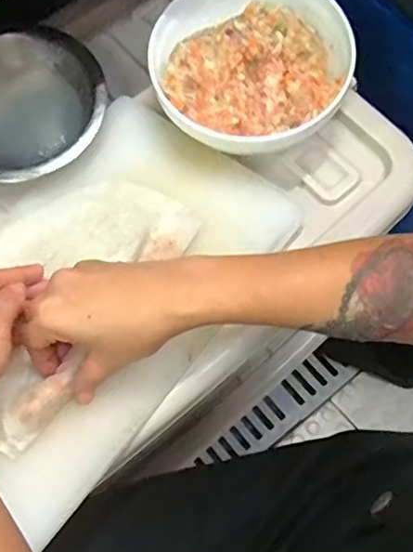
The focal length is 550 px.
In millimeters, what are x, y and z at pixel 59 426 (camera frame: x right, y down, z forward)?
(-109, 111, 403)

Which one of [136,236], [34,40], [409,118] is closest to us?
[136,236]

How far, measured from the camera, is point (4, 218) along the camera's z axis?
49.9 cm

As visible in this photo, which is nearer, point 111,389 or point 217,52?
point 111,389

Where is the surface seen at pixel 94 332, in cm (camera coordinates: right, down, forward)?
(-7.1, 3.6, 35.1)

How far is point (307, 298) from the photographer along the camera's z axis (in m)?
0.350

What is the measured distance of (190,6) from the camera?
20.80 inches

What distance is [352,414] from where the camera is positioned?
1.068 m

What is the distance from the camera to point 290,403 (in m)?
1.087

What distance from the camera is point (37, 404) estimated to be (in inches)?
15.50

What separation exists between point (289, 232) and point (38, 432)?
0.840 feet

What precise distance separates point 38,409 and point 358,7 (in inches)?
23.03

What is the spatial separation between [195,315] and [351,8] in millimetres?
516

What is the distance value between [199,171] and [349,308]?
0.691ft

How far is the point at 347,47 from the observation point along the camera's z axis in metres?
0.482

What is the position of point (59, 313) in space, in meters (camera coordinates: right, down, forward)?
(-0.093, 0.024, 0.353)

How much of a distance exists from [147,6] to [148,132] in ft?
0.522

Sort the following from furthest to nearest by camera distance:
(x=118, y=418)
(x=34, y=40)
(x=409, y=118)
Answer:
(x=409, y=118) > (x=34, y=40) > (x=118, y=418)

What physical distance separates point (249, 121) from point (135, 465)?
17.98 inches

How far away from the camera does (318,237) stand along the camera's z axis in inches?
19.07

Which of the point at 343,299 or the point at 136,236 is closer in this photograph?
the point at 343,299

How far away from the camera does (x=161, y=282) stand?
352 mm
